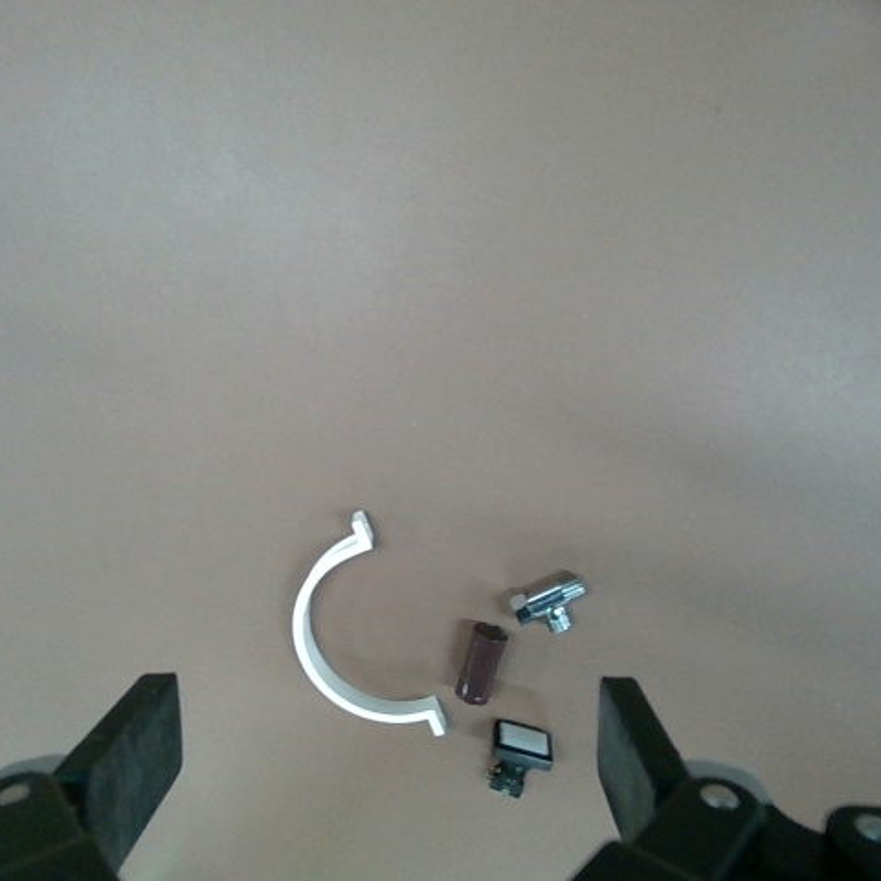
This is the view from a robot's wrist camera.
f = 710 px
### How far away does the dark brown cylinder sit from the point where this was shot in centimetres?
57.0

### How far left/right must the TCP travel to sit in line with the dark brown cylinder in centimetres? Use signs: + is right.
5.3

